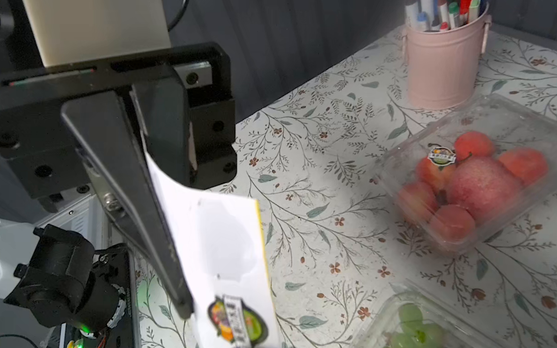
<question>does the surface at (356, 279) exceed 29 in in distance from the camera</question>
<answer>No.</answer>
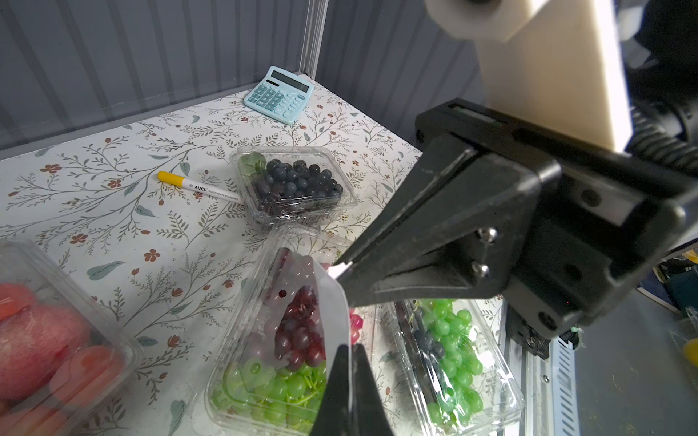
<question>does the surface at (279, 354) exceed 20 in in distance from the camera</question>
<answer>No.</answer>
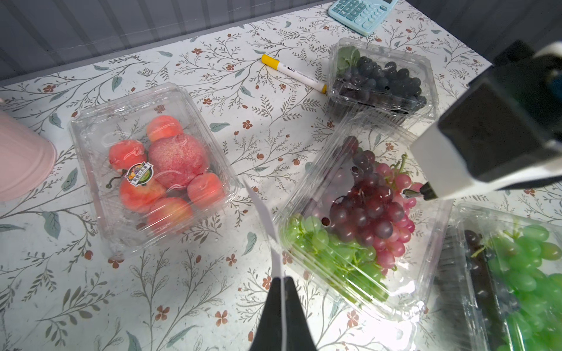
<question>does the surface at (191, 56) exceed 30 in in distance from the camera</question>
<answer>No.</answer>
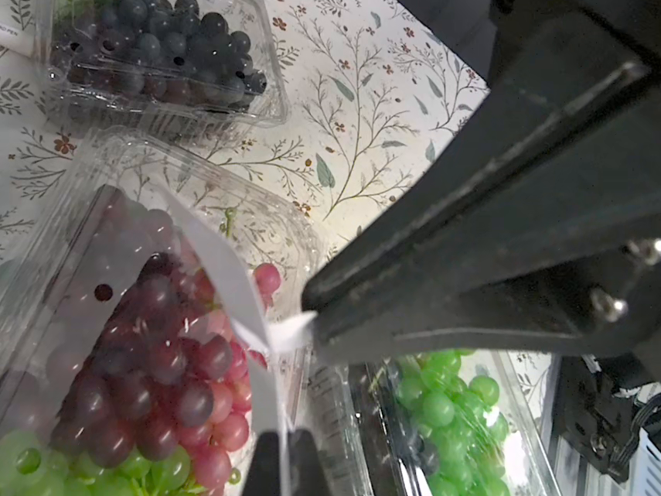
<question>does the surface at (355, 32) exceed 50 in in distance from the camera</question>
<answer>No.</answer>
